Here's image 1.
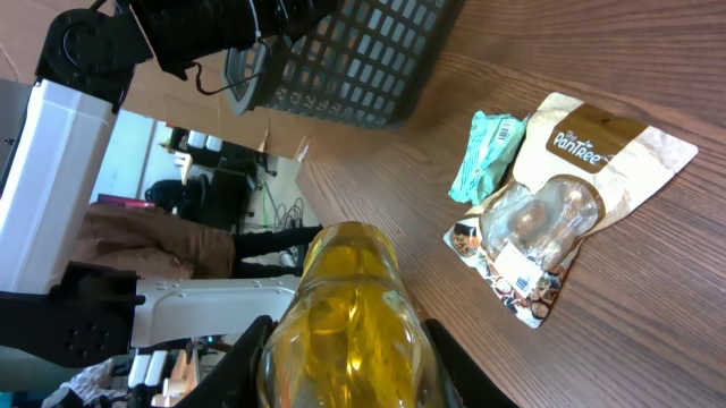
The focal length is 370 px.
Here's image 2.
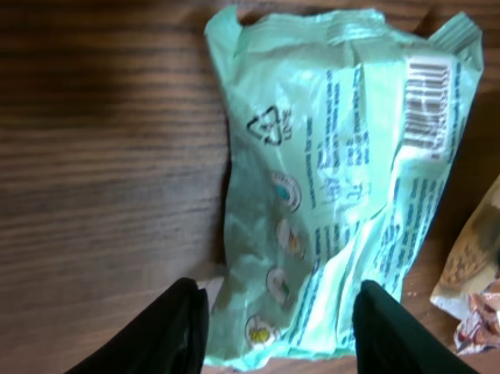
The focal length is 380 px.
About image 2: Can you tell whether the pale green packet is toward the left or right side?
right
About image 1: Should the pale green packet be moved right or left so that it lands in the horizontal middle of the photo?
left
